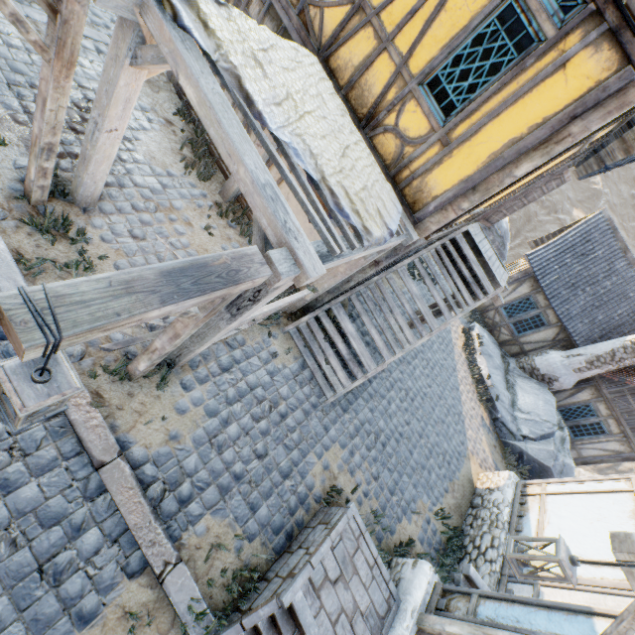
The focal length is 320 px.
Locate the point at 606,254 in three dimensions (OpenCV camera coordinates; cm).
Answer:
(1230, -268, 1351)

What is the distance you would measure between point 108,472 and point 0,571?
3.41ft

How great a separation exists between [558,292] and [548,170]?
966 centimetres

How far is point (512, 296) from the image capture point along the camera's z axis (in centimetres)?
1456

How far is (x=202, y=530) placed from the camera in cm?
408

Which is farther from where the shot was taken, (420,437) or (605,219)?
(605,219)

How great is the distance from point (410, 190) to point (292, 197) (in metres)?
2.38

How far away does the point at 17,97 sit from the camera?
4680mm

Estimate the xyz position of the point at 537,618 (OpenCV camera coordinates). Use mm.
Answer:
(2762, 3784, 3990)

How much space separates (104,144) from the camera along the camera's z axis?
12.8 ft

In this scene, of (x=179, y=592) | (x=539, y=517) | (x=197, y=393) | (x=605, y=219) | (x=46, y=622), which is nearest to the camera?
(x=46, y=622)

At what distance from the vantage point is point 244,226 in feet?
21.7

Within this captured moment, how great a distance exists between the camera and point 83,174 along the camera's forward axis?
423cm

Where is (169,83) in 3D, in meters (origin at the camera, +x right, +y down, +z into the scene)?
(-3.31, -5.22, 7.09)

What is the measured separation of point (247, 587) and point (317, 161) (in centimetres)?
535

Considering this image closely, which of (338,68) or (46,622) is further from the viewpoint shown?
(338,68)

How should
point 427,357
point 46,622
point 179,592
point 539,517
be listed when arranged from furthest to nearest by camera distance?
point 427,357, point 539,517, point 179,592, point 46,622

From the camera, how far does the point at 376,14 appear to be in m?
4.52

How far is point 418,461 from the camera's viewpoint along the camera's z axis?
7766mm

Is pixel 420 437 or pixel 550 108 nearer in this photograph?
pixel 550 108

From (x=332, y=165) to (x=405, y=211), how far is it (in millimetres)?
1876

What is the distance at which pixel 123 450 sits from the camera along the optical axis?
385cm

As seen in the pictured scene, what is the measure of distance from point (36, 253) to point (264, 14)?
5.33m
